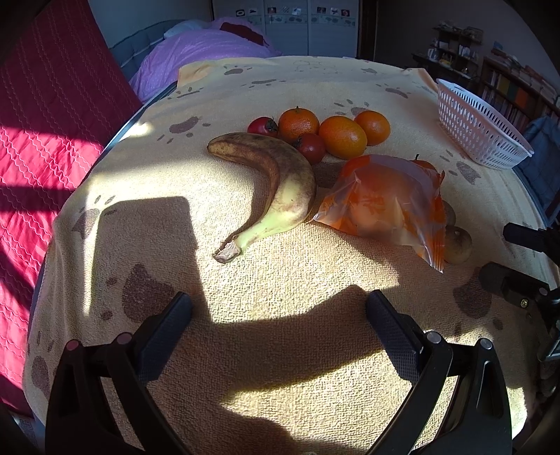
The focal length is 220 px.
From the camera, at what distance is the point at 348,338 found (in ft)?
0.328

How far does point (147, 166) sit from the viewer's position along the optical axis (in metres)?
0.196

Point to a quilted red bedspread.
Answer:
(46, 116)

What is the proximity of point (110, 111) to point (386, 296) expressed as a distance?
109.5 centimetres

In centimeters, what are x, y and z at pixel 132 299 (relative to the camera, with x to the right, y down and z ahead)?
(-9.5, 4.5, 11.2)

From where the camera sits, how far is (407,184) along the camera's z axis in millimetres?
101

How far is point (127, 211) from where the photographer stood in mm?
159

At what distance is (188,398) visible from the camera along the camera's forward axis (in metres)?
0.080

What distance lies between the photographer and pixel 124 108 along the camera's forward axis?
692 millimetres

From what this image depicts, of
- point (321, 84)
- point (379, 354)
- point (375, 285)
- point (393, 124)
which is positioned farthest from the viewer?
point (321, 84)

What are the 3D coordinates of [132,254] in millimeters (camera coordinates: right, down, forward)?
(-106, 18, 132)

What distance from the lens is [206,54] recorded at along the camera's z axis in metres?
0.757

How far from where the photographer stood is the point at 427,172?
115 millimetres

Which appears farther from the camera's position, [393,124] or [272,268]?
[393,124]

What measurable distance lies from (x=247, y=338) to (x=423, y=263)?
121 millimetres

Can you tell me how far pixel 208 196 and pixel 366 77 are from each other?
42.3cm

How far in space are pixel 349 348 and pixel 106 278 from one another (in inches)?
6.60

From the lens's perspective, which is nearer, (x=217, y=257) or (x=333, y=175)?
(x=217, y=257)
